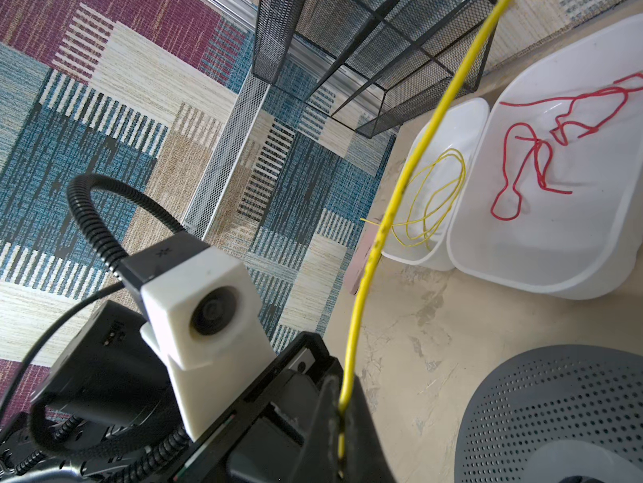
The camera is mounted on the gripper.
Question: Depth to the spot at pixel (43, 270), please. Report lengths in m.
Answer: 0.598 meters.

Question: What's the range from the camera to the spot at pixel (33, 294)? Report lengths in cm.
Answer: 59.7 centimeters.

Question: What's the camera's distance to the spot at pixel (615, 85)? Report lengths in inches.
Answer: 10.1 inches.

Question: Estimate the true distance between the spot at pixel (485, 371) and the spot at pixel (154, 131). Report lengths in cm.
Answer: 74.1 centimeters.

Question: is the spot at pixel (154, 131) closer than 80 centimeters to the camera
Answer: Yes.

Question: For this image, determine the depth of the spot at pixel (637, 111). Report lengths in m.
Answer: 0.236 meters.

